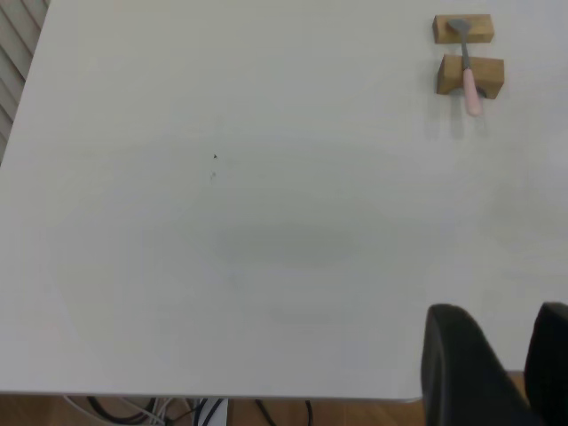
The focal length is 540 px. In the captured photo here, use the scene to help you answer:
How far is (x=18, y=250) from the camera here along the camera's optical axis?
0.533m

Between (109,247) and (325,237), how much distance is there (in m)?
0.210

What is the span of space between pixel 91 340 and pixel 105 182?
0.540 ft

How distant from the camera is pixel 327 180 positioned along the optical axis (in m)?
0.556

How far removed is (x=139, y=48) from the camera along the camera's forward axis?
2.110 feet

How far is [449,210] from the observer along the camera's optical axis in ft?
1.760

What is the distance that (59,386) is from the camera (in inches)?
18.68

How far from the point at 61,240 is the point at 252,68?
27.9 centimetres

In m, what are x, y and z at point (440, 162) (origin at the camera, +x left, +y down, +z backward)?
(-0.155, -0.058, -0.561)

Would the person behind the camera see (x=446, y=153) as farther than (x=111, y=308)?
Yes

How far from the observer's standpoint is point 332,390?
46.5 cm

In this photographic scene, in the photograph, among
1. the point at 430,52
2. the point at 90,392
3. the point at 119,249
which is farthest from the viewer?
the point at 430,52

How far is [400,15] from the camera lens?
2.143 feet

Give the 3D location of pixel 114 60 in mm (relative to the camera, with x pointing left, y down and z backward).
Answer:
(203, -185, -636)

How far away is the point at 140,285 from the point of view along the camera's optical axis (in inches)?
20.18

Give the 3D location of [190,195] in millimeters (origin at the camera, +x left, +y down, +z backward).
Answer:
(102, -24, -554)

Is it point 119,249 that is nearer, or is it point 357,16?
point 119,249

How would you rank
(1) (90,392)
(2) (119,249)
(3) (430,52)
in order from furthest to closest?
(3) (430,52) → (2) (119,249) → (1) (90,392)

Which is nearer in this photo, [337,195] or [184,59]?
[337,195]

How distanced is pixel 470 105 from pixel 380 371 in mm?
281

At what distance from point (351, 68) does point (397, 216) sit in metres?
0.191

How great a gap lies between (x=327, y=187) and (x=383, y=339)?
0.162 metres

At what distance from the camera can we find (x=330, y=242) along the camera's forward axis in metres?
0.526
